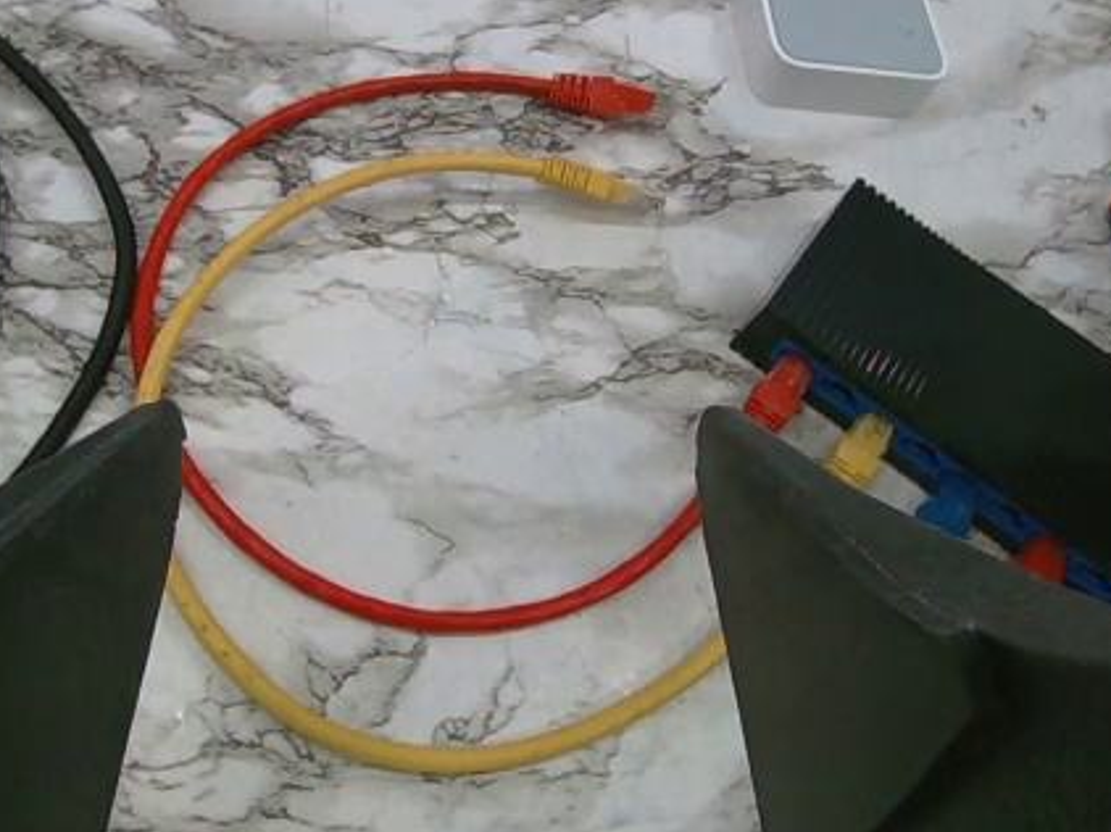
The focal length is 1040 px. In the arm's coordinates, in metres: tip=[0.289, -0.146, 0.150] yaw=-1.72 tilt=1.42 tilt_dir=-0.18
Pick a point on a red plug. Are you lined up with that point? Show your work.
Red plug: pixel (577, 90)
Going straight down, the gripper lands at: (360, 644)
Offset right in the picture ≈ 0.061 m
Offset up in the picture ≈ 0.181 m
Picture right, in the arm's axes = (cos(yaw), sin(yaw)) = (cos(-1.72), sin(-1.72)) = (-0.149, -0.989)
Picture up, in the arm's axes = (-sin(yaw), cos(yaw)) = (0.989, -0.149)
Move = offset right × picture right + offset up × picture up = 0.061 × (-0.149, -0.989) + 0.181 × (0.989, -0.149) = (0.170, -0.087) m
Goal = tip + move = (0.289, -0.146) + (0.170, -0.087) = (0.459, -0.233) m
Distance to move = √(0.170² + (-0.087)²) = 0.191 m
Lined up (within 0.02 m)? 0.191 ≥ 0.02, so no
